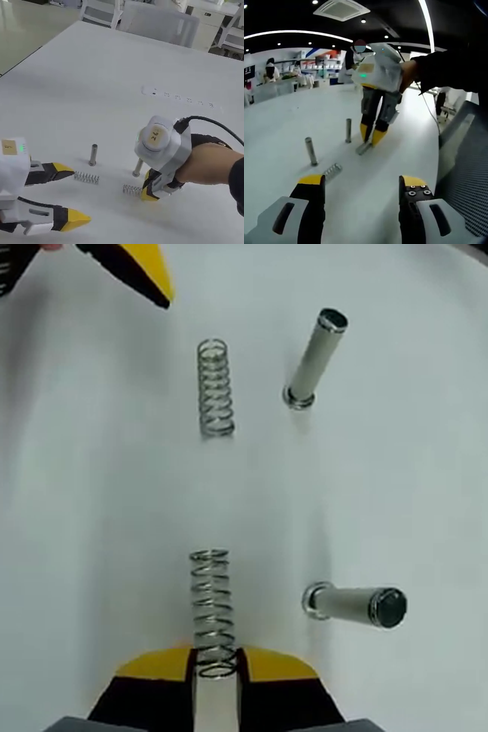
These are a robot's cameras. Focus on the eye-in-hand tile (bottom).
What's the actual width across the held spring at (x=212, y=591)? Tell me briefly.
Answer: It measures about 16mm.
